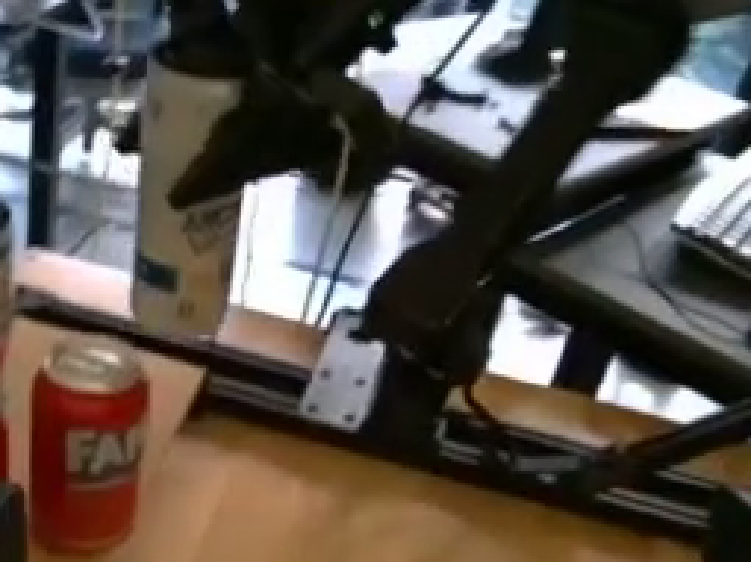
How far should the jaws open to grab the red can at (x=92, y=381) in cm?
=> 5.9 centimeters
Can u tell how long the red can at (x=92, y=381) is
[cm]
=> 12.5 centimeters
